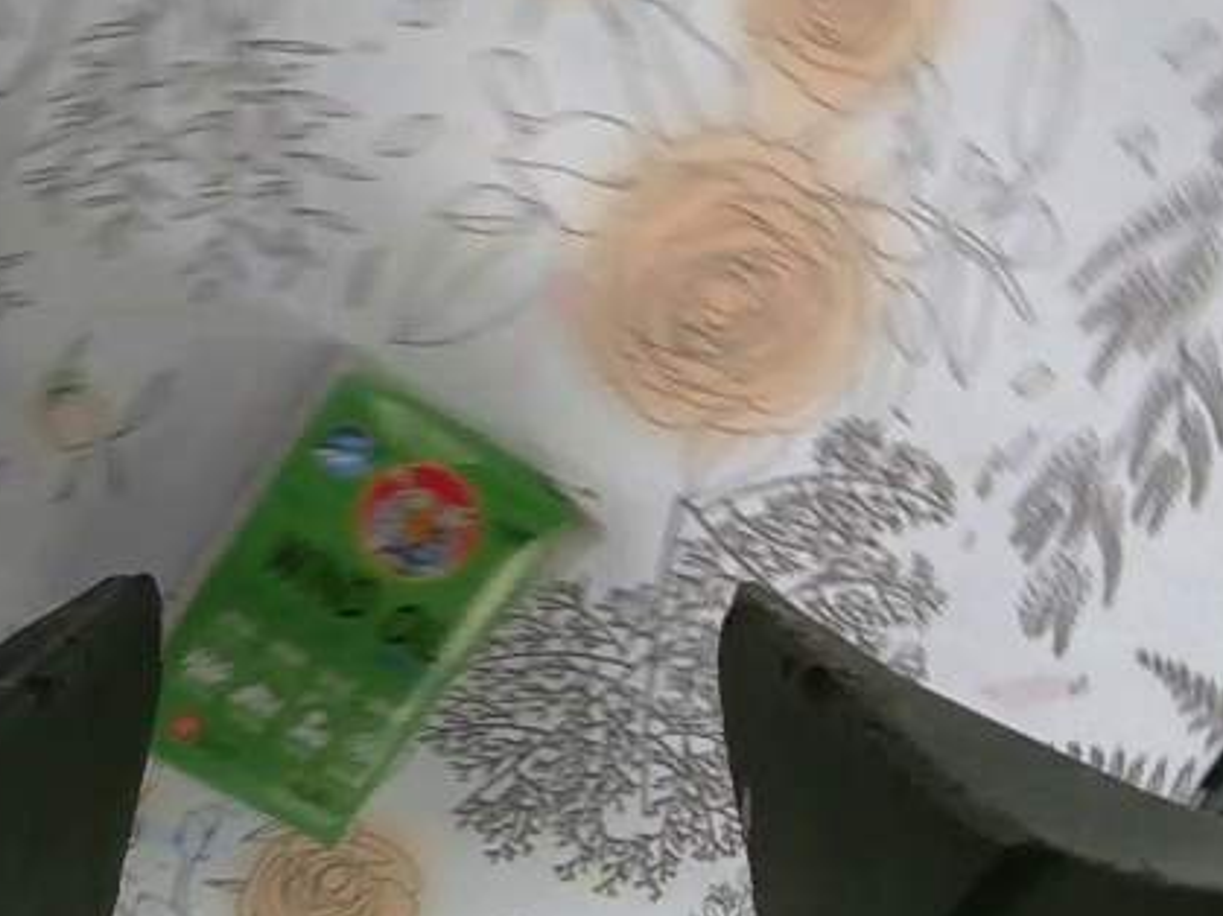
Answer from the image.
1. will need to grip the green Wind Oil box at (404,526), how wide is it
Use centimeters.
3.3
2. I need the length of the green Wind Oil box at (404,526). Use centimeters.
5.7
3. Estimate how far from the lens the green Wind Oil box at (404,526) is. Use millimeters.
150
